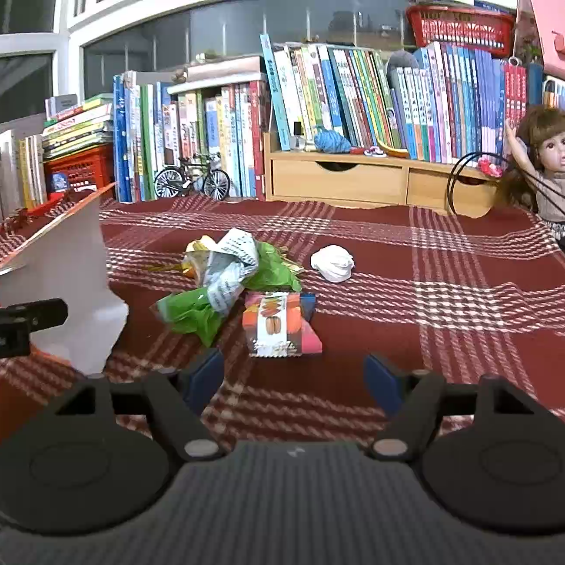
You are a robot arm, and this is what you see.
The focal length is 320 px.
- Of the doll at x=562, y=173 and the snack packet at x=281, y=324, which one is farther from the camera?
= doll
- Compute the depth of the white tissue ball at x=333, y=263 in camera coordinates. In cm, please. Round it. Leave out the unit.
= 30
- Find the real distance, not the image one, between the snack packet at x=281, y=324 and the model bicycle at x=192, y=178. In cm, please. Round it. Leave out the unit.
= 51
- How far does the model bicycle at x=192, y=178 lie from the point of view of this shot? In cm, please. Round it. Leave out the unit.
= 62
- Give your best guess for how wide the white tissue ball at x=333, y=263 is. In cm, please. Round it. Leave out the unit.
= 4
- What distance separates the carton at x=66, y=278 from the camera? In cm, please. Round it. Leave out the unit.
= 22
